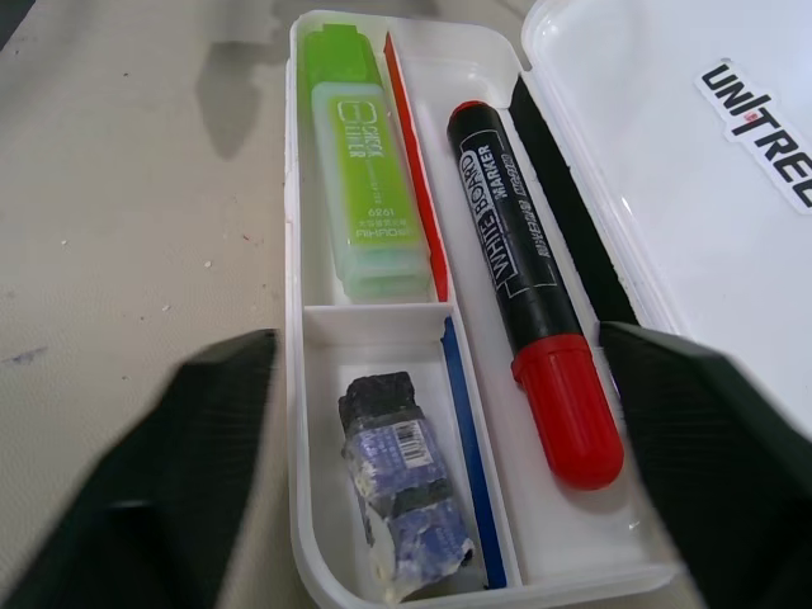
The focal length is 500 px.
With pixel rows counted downward from the top edge, which has the larger row number, the pale lime-green marker at 378,241 or the red marker at 553,367?
the red marker
If someone at the camera is told to take the rightmost of the two, which do they pick, the pale lime-green marker at 378,241 or the red marker at 553,367?
the red marker
Seen from the camera, in which direction would pushing the red marker at 553,367 sideways never bring it nearer to the pale lime-green marker at 378,241: left or right?
right
Using screen coordinates where y increases downward, is the dy needed to move a cursor from the red marker at 553,367 to the pale lime-green marker at 378,241 positive or negative?
negative
